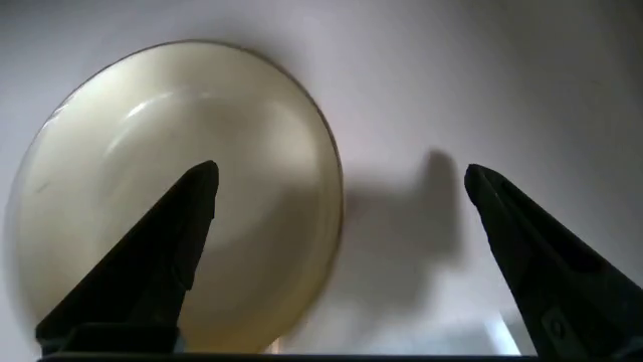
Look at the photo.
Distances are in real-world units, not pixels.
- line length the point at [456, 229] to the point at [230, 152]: 4.7 inches
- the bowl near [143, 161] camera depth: 7.1 inches
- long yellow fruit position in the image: Not in this picture
